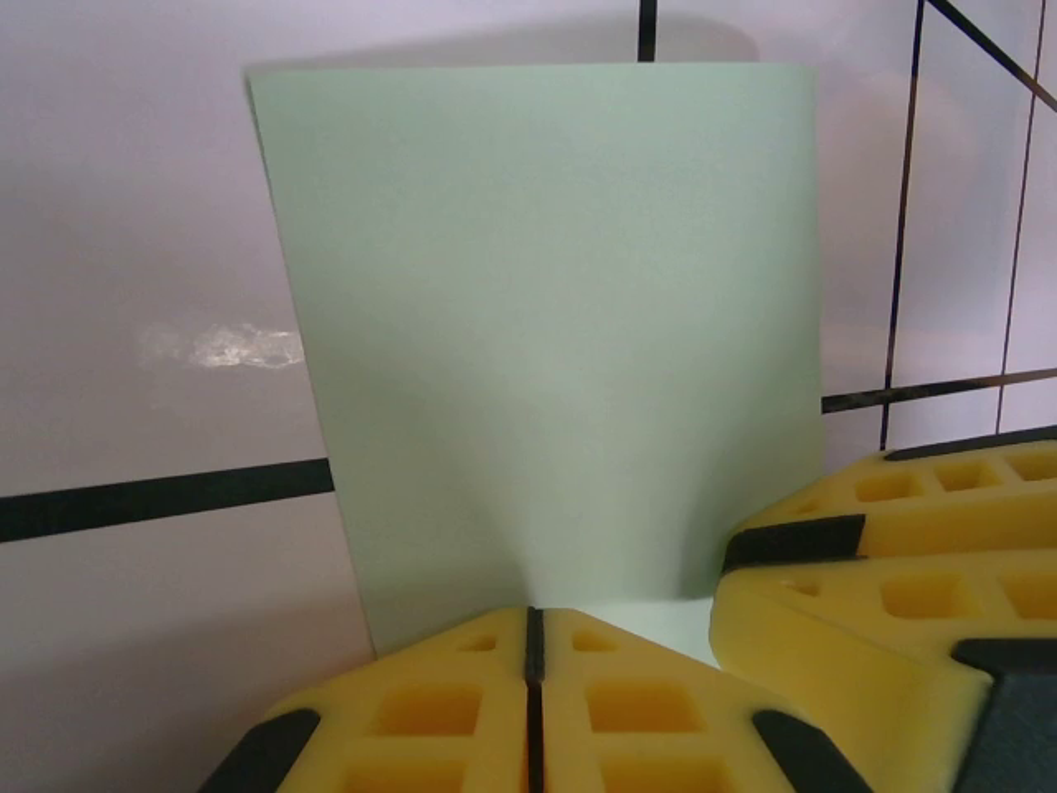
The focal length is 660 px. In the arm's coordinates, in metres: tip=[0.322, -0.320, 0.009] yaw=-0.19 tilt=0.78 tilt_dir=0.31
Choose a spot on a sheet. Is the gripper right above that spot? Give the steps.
Sheet: at (545, 329)
Spot straight below the gripper: (523, 631)
Error right in the image ≈ 0.003 m
Error up in the image ≈ 0.044 m
Image right, in the arm's axes = (cos(yaw), sin(yaw)) = (cos(-0.19), sin(-0.19)) = (0.982, -0.189)
Image up, in the arm's axes = (-sin(yaw), cos(yaw)) = (0.189, 0.982)
Move = error right * image right + error up * image up = 0.003 * (0.982, -0.189) + 0.044 * (0.189, 0.982) = (0.011, 0.043) m
Goal = tip + move = (0.322, -0.320) + (0.011, 0.043) = (0.333, -0.277) m
Length of the move = sqrt(0.011^2 + 0.043^2) = 0.044 m
Lined up (within 0.02 m)? 0.044 >= 0.02, so no
